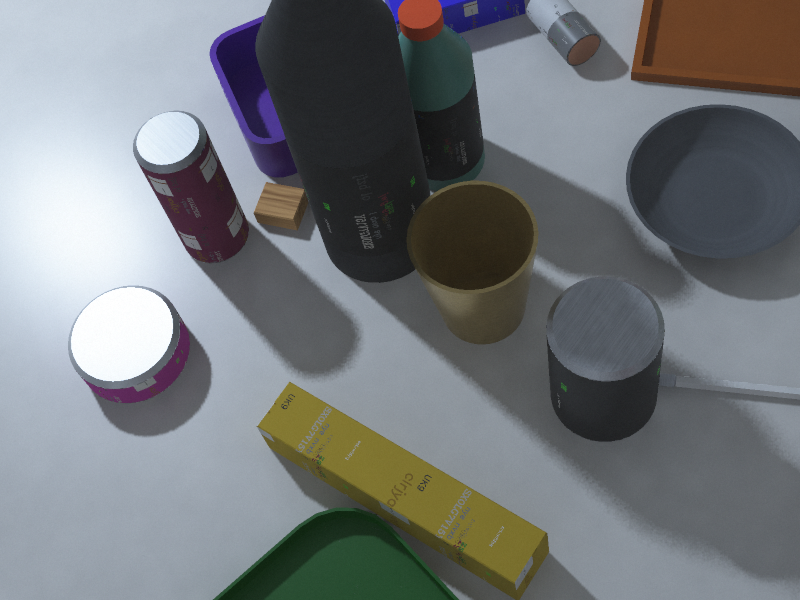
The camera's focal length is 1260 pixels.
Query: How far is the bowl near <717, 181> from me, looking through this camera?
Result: 95.5 cm
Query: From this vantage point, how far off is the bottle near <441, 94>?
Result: 88.2 cm
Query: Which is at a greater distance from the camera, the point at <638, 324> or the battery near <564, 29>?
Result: the battery near <564, 29>
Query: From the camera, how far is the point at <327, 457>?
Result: 84.9 cm
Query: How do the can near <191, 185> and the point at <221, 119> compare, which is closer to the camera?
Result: the can near <191, 185>
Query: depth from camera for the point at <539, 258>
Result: 94.8 cm
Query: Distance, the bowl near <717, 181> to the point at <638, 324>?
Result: 21.5 cm
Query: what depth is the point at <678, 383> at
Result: 87.9 cm
